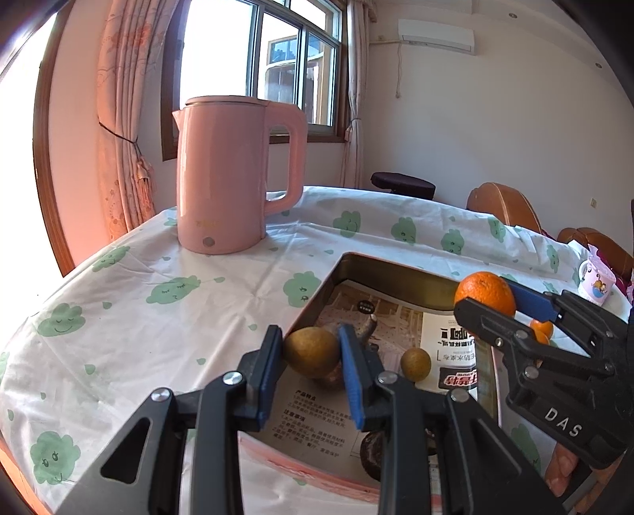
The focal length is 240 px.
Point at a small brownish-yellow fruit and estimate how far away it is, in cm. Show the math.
Location: (311, 351)
Endpoints: (285, 338), (337, 364)
Span in the image = √((337 - 285)² + (364 - 338)²) = 58 px
True span ≈ 2.7 cm
Depth = focal length × true span / span in the image = 240 × 2.7 / 58 = 11.2 cm
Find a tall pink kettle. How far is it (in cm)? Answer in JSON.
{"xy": [223, 206], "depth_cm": 29.4}
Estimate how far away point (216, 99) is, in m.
0.219
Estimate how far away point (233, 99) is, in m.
0.225
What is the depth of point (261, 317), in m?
0.220
